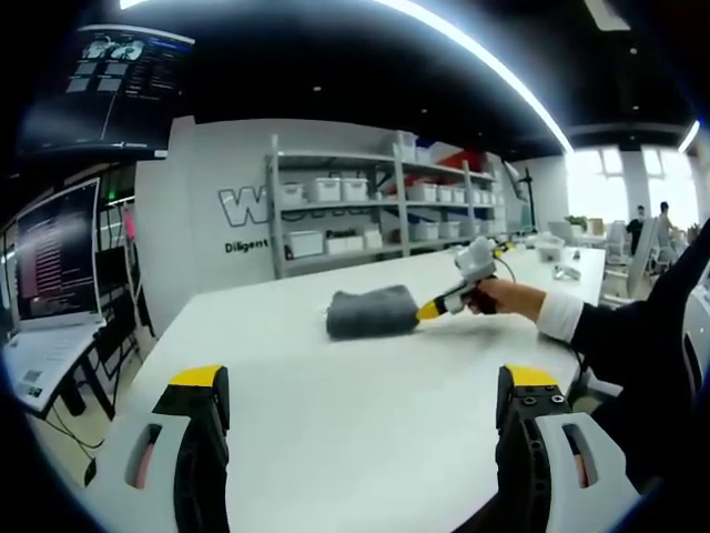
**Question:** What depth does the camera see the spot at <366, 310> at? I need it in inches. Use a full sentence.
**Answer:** The spot at <366, 310> has a depth from the camera of 18.7 in.

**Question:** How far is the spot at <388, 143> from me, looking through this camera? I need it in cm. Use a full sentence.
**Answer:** The spot at <388, 143> appears at a camera distance of 293.9 cm.

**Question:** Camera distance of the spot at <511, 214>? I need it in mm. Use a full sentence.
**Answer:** The distance between the lens and the spot at <511, 214> is 4769 mm.

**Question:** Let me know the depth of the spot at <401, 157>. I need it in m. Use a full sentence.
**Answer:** Looking through the camera, the spot at <401, 157> is about 2.795 m away.

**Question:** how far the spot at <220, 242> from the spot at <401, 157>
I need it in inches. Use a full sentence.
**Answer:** Measured in 3D, the distance from the spot at <220, 242> to the spot at <401, 157> is 96.5 in.

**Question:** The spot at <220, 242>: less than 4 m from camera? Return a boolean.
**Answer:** true

